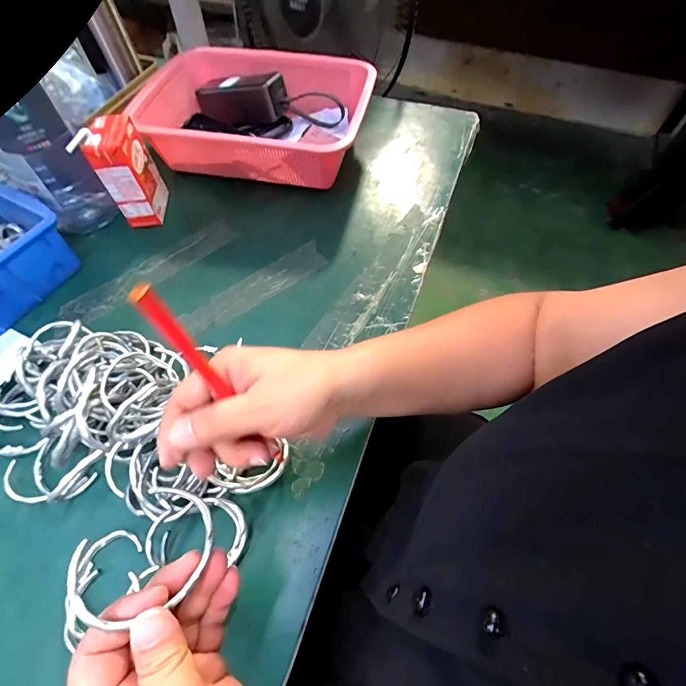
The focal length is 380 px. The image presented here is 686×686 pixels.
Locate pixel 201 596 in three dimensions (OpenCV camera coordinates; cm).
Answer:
(-7.7, 13.8, 20.8)

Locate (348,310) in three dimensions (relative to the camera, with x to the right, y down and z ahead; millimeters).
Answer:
(6, -36, 418)

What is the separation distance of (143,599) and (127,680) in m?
0.031

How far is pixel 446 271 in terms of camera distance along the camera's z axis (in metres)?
1.277

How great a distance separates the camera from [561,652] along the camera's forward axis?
0.140 metres

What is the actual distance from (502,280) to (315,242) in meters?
1.066

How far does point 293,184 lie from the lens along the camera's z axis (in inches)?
20.20

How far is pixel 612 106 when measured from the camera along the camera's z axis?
62.35 inches

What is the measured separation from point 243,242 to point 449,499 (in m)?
0.376

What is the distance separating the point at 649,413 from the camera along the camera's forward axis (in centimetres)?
17.1

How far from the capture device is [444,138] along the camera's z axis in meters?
0.568

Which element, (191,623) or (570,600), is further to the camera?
(191,623)

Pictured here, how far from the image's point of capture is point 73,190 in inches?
18.51

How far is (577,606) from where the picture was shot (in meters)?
0.147

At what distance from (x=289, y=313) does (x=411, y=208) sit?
0.716 ft

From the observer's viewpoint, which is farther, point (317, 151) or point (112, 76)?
point (112, 76)

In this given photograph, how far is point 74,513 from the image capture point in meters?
0.317

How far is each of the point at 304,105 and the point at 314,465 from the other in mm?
528

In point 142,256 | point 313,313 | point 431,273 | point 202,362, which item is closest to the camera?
point 202,362

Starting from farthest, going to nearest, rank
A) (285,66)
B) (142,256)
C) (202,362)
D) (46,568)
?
1. (285,66)
2. (142,256)
3. (46,568)
4. (202,362)

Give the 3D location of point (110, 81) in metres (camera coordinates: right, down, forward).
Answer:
(-0.346, -0.389, 0.570)

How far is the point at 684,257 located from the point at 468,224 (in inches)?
36.50

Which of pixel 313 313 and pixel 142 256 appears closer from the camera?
pixel 313 313
